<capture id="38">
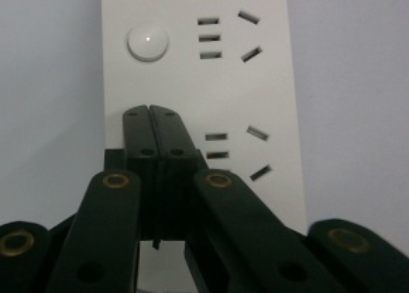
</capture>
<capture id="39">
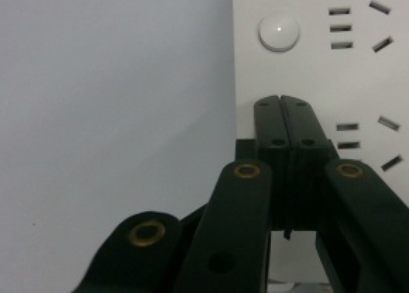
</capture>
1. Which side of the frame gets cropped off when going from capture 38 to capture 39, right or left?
right
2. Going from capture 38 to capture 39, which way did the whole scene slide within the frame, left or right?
right
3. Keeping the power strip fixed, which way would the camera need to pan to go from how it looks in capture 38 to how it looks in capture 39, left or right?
left
